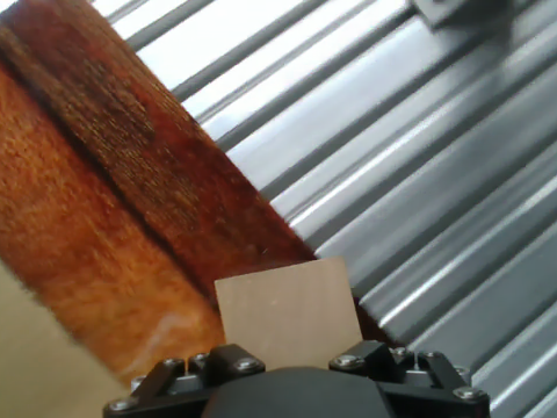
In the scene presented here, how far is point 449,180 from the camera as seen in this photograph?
32.2 cm

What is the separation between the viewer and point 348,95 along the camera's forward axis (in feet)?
1.059

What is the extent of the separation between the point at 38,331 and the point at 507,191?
287 millimetres

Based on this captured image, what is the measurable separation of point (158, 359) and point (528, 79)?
11.23 inches

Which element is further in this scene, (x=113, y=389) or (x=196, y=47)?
(x=196, y=47)

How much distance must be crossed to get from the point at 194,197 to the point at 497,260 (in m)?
0.189

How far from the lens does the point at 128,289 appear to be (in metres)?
0.304

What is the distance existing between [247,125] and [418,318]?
155 millimetres

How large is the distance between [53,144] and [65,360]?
0.121m

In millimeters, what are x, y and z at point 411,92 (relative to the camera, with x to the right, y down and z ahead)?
(84, -73, 325)

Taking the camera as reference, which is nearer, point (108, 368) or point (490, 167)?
point (108, 368)

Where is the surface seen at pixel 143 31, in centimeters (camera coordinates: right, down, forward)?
(-8.0, -10.6, 31.8)

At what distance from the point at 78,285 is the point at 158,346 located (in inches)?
2.23

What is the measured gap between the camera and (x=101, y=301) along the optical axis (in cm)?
30.3

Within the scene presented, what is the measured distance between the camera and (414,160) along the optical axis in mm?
322

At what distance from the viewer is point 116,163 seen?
0.310 meters

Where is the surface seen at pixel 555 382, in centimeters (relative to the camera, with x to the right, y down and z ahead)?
(16.8, 10.6, 31.3)

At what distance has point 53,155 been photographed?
1.010ft

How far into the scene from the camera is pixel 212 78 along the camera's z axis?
319 millimetres

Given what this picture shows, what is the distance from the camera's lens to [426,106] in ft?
1.067
